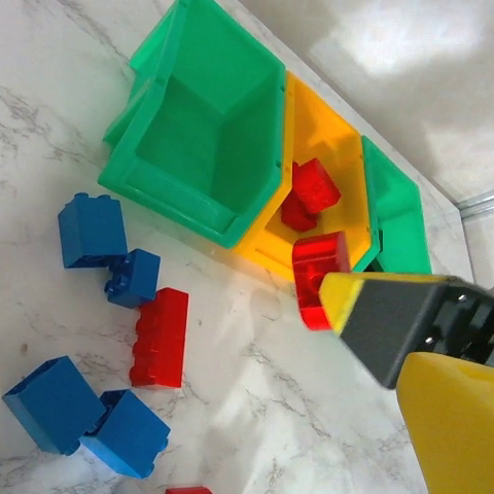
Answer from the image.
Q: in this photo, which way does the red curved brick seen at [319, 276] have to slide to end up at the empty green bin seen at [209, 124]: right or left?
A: Left.
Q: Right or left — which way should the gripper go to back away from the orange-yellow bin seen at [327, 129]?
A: Left.
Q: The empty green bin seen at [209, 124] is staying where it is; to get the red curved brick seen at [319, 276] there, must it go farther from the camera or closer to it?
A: Farther.
